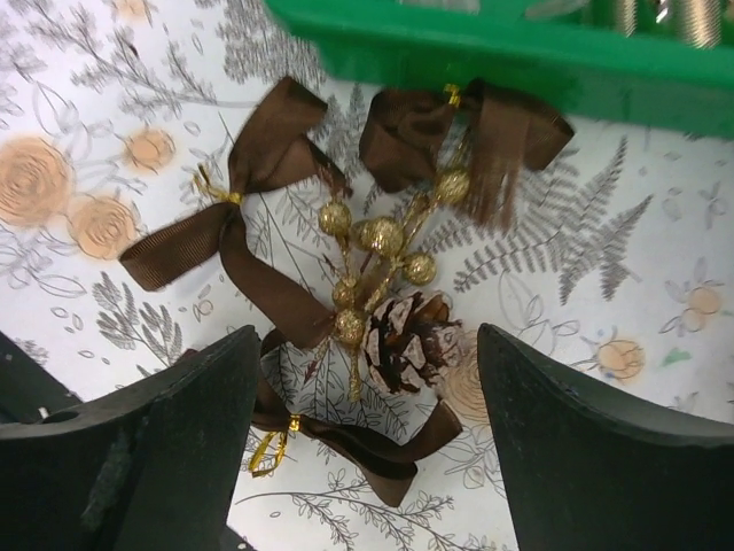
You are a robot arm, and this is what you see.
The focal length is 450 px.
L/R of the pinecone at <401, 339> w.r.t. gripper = right
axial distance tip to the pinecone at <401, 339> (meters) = 0.010
